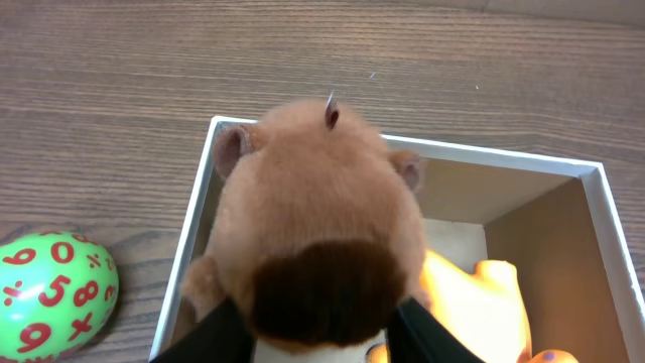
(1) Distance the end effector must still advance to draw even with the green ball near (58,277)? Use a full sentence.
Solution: The forward distance from the fingertips along the gripper's axis to the green ball near (58,277) is 48 mm.
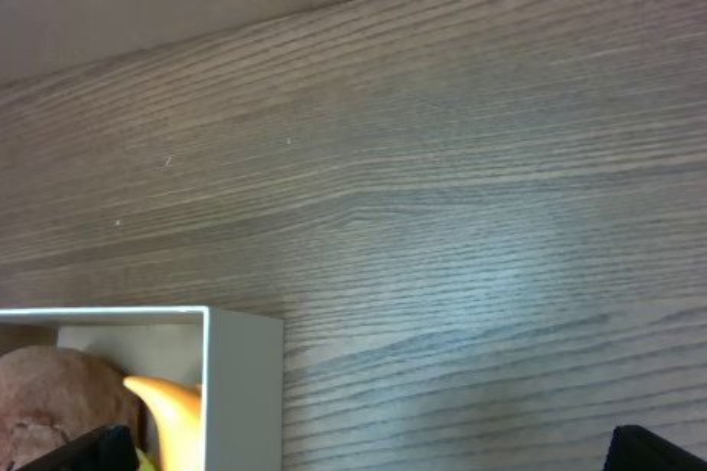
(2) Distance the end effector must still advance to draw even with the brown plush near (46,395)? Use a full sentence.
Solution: The forward distance from the fingertips along the gripper's axis to the brown plush near (46,395) is 153 mm.
